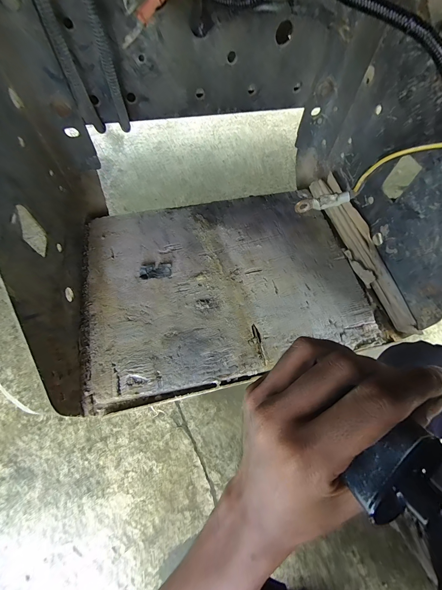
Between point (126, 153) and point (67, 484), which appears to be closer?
point (67, 484)

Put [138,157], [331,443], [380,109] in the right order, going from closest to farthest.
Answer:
1. [331,443]
2. [380,109]
3. [138,157]

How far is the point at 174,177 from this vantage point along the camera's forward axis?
103.9 centimetres

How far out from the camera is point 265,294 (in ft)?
0.988

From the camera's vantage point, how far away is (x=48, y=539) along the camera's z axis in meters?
0.512

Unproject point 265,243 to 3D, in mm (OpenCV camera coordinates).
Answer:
(61, -71, 339)

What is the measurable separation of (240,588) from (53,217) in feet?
1.122

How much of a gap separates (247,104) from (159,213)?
18.6 centimetres

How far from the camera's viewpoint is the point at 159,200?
94.9 cm

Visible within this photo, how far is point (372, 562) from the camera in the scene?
49.7cm

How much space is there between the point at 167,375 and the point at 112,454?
457 millimetres

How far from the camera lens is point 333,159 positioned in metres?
0.371

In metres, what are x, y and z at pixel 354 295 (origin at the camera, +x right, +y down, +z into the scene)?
(0.167, 0.000, 0.311)

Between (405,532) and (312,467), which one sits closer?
(312,467)

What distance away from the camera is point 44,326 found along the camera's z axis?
0.206m

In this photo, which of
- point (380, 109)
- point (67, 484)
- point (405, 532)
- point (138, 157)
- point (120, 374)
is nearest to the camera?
point (120, 374)

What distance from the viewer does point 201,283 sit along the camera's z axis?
0.302 meters

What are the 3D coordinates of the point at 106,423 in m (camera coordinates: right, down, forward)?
(-0.265, 0.299, 0.579)

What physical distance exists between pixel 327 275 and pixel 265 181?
872mm

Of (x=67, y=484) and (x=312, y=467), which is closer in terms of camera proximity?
(x=312, y=467)

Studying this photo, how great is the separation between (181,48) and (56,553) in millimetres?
873

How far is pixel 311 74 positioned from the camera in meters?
0.316

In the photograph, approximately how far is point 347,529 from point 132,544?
44.2 centimetres
